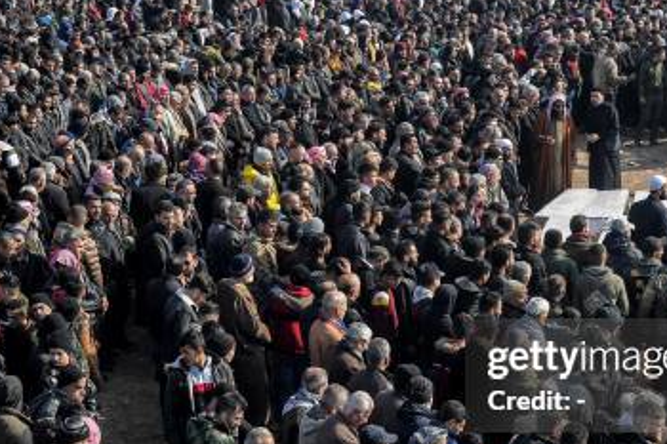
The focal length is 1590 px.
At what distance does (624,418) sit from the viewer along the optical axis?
9394mm

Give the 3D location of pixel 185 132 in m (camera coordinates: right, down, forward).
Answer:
(-1.67, -1.01, 18.02)

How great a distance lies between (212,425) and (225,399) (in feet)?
0.61

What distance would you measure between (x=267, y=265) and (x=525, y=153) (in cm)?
727

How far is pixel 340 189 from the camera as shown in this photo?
51.2 ft

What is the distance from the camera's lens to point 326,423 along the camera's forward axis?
9.24 metres

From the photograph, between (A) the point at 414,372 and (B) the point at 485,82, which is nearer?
(A) the point at 414,372

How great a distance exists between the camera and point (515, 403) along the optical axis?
34.2 feet

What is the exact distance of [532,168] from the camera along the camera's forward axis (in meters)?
19.4

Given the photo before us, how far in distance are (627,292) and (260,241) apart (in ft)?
9.92

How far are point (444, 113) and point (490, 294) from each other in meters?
8.10

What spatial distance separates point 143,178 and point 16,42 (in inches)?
271

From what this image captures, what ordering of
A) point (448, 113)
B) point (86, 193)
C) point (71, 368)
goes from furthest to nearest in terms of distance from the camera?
point (448, 113), point (86, 193), point (71, 368)

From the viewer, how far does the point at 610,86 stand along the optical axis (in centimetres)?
2177

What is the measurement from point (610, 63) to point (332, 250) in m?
9.45

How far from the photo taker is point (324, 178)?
52.4 ft

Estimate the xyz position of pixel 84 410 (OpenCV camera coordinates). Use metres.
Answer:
(-1.50, 1.14, 9.60)

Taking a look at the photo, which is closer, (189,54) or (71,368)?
(71,368)

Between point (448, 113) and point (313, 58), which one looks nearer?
point (448, 113)

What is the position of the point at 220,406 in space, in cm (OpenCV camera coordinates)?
(-66, 108, 933)

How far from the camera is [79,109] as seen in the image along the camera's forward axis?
56.6ft

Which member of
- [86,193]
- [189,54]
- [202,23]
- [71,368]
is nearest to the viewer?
[71,368]

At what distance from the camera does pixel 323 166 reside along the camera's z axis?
16.2 m
